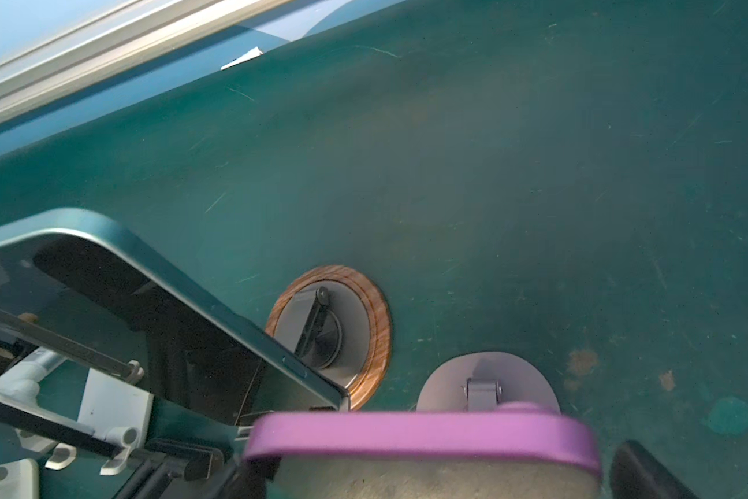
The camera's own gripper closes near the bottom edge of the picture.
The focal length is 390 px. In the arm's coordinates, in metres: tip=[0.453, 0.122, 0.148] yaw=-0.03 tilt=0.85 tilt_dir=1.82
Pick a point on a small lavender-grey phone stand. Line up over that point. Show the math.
Small lavender-grey phone stand: at (485, 382)
Going straight down, the gripper lands at: (424, 468)
Error right in the picture ≈ -0.004 m
Error up in the picture ≈ 0.022 m
Picture right, in the arm's axes = (cos(yaw), sin(yaw)) = (cos(-0.03), sin(-0.03)) = (1.000, -0.030)
Picture up, in the arm's axes = (-sin(yaw), cos(yaw)) = (0.030, 1.000)
Move = error right · picture right + error up · picture up = -0.004 · (1.000, -0.030) + 0.022 · (0.030, 1.000) = (-0.003, 0.022) m
New position = tip + move = (0.453, 0.122) + (-0.003, 0.022) = (0.450, 0.144) m
Length of the move = √((-0.003)² + 0.022²) = 0.022 m
Already lined up (within 0.02 m)? 0.022 ≥ 0.02, so no
